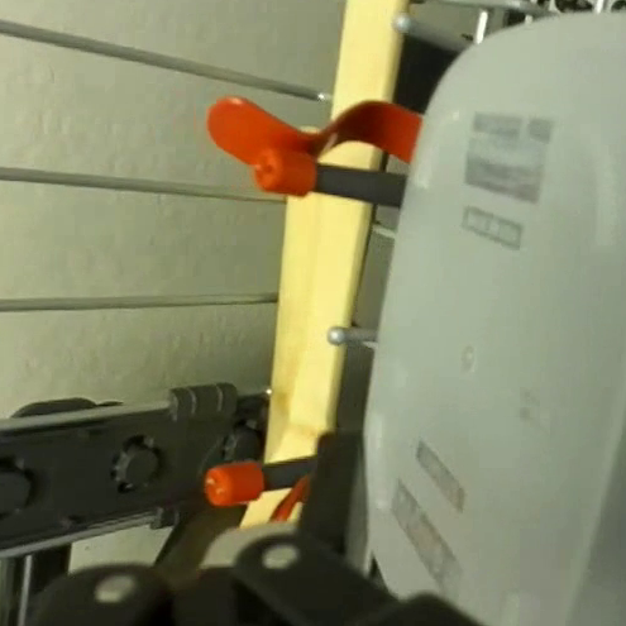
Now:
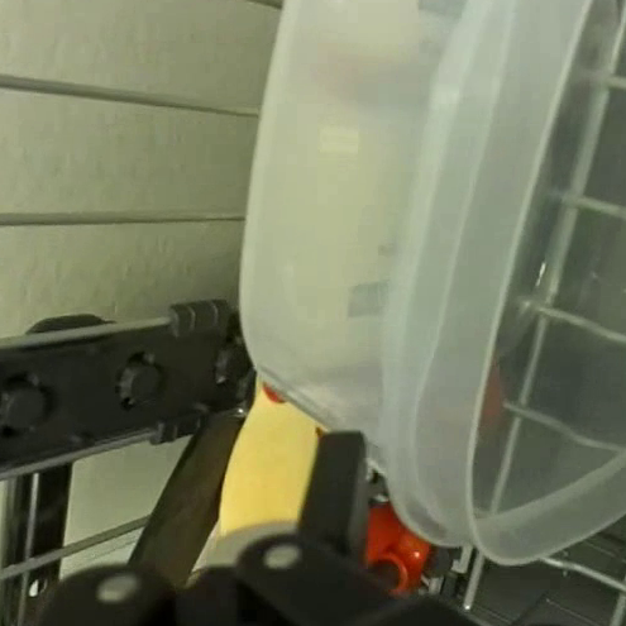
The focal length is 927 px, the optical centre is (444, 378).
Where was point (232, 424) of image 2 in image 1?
[232, 510]
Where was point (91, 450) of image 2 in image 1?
[83, 534]
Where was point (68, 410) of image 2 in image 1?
[57, 493]
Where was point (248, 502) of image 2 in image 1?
hidden
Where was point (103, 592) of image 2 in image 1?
on the gripper
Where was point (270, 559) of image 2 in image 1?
on the gripper
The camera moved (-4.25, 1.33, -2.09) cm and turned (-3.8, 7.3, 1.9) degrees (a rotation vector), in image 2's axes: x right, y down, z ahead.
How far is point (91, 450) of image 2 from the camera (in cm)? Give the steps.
Match in image 1: (83, 534)
Lens distortion: small
Corrected for the turn = (83, 534) rotated by (3.8, -7.3, -1.9) degrees = (-52, 493)
Parallax in x = -52 - 91 = -143 px
Pixels from centre = -52 - 444 = -496 px
Depth = (focal length · move right - pixels from centre · move ahead) / parallax = (927 · (-4.25) - (-496) · (-2.09)) / (-143) = (-3939.75 - 1036.64) / (-143) = -4976.39 / (-143) = 34.8 cm
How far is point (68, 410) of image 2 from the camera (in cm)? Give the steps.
Match in image 1: (57, 493)
Lens distortion: small
Corrected for the turn = (57, 493) rotated by (3.8, -7.3, -1.9) degrees = (-84, 452)
Parallax in x = -84 - 68 = -152 px
Pixels from centre = -84 - 444 = -528 px
Depth = (focal length · move right - pixels from centre · move ahead) / parallax = (927 · (-4.25) - (-528) · (-2.09)) / (-152) = (-3939.75 - 1103.52) / (-152) = -5043.27 / (-152) = 33.2 cm
